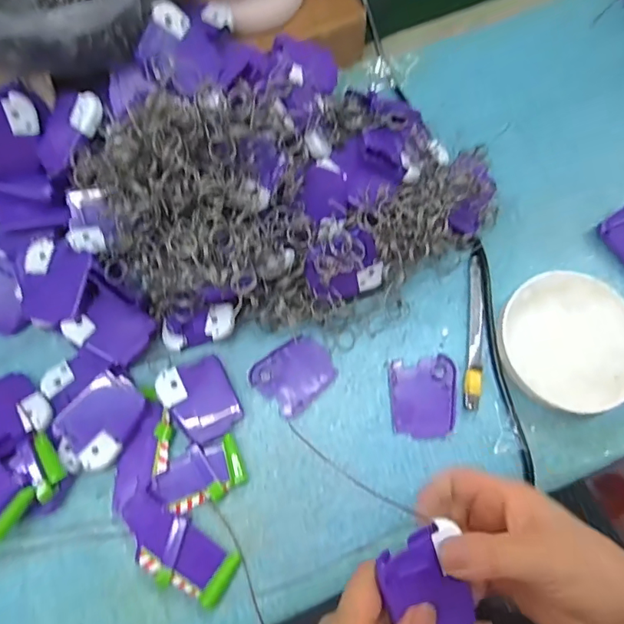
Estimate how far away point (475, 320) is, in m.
0.389
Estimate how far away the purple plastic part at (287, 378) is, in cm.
39.1
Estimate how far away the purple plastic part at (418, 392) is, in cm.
38.1
